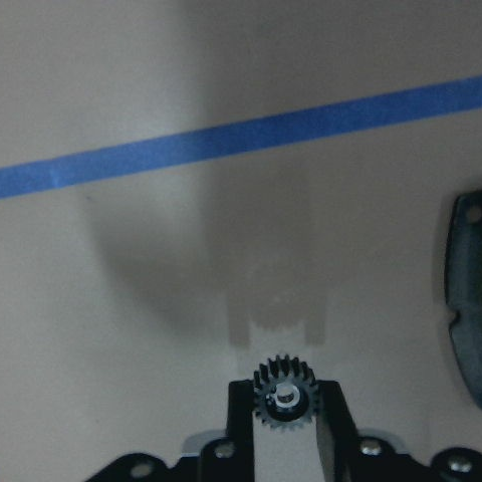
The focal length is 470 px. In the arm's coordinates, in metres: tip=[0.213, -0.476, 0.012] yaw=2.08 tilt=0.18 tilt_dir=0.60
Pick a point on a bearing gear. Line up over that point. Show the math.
Bearing gear: at (285, 399)
Spot straight below the gripper: (283, 409)
Gap right in the image ≈ 0.000 m
Gap up in the image ≈ 0.010 m
Image right, in the arm's axes = (cos(yaw), sin(yaw)) = (cos(2.08), sin(2.08)) = (-0.487, 0.873)
Image up, in the arm's axes = (-sin(yaw), cos(yaw)) = (-0.873, -0.487)
Move = gap right × image right + gap up × image up = 0.000 × (-0.487, 0.873) + 0.010 × (-0.873, -0.487) = (-0.009, -0.005) m
Target = tip + move = (0.213, -0.476) + (-0.009, -0.005) = (0.204, -0.481) m
Length of the move = √((-0.009)² + (-0.005)²) = 0.010 m
Lined up to begin with (within 0.02 m)? 0.010 < 0.02, so yes
